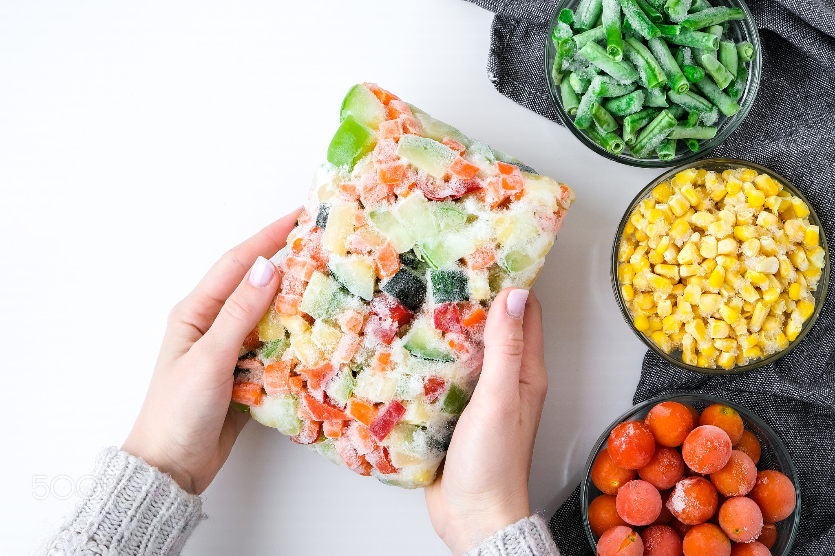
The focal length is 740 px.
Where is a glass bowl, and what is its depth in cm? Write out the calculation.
Position in the image: (678, 352)
Edges: (708, 158), (733, 373)
Apparent span = sqrt((733 - 708)^2 + (373 - 158)^2) = 216 px
Physical span: about 13.4 cm
Depth = focal length * physical span / apparent span = 740 * 13.4 / 216 = 45.9 cm
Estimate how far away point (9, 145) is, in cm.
51.7
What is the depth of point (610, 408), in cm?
48.7
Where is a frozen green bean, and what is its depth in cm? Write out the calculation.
Position in the image: (712, 16)
Edges: (681, 23), (744, 12)
Apparent span = sqrt((744 - 681)^2 + (23 - 12)^2) = 64 px
Physical span: about 3.7 cm
Depth = focal length * physical span / apparent span = 740 * 3.7 / 64 = 42.8 cm
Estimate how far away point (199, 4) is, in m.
0.511
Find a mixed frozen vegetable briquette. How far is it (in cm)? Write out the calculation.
Position in the image: (392, 287)
Edges: (325, 457), (456, 130)
Apparent span = sqrt((456 - 325)^2 + (457 - 130)^2) = 352 px
Physical span: about 19.2 cm
Depth = focal length * physical span / apparent span = 740 * 19.2 / 352 = 40.4 cm
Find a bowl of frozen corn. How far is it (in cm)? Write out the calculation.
Position in the image: (721, 265)
Edges: (612, 253), (827, 278)
Apparent span = sqrt((827 - 612)^2 + (278 - 253)^2) = 216 px
Physical span: about 12.9 cm
Depth = focal length * physical span / apparent span = 740 * 12.9 / 216 = 44.2 cm
